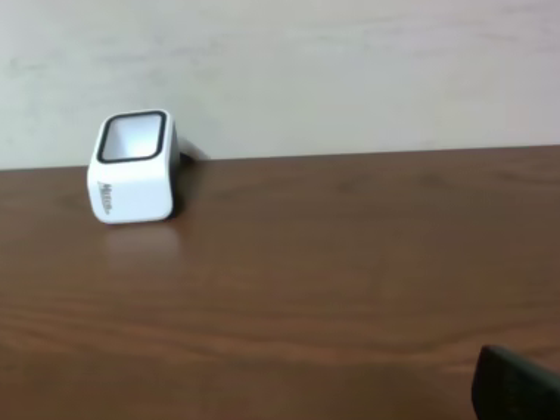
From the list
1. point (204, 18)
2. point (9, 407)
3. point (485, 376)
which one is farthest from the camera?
point (204, 18)

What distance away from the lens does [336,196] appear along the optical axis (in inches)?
20.49

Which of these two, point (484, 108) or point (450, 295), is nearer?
point (450, 295)

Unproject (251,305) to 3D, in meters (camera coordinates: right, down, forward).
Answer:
(-0.023, 0.075, 0.373)

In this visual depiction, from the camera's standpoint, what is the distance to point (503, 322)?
0.344 metres

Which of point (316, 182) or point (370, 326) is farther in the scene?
point (316, 182)

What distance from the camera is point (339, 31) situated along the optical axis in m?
0.546

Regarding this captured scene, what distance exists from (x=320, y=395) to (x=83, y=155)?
500 millimetres

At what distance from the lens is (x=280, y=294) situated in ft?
1.260

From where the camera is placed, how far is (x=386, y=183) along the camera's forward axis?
21.25 inches

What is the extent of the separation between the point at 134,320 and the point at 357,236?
0.698 feet

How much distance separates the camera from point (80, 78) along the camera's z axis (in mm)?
591

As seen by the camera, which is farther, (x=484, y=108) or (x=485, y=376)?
(x=484, y=108)

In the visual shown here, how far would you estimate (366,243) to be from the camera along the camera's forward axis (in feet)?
1.437

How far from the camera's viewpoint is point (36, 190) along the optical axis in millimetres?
592

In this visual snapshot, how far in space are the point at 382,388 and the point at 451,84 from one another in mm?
386

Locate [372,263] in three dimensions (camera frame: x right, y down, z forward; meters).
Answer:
(0.076, 0.045, 0.413)

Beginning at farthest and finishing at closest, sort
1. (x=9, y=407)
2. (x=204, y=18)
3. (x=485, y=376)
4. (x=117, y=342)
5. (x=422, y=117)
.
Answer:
1. (x=422, y=117)
2. (x=204, y=18)
3. (x=117, y=342)
4. (x=9, y=407)
5. (x=485, y=376)

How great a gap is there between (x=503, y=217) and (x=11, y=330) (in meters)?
0.441

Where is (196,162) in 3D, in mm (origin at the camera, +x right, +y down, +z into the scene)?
(-112, -63, 632)

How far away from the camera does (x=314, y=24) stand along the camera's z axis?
54.4 cm

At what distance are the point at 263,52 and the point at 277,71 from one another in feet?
0.092

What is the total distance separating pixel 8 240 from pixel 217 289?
26.2cm
